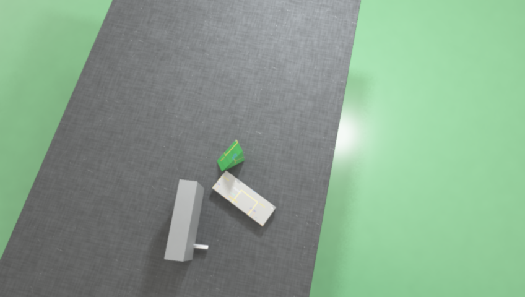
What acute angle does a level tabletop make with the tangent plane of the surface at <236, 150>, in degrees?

54

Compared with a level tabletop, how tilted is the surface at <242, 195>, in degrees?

0

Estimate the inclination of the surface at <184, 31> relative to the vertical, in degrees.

90

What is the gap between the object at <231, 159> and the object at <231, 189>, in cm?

0.8

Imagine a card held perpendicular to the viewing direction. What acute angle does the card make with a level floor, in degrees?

16

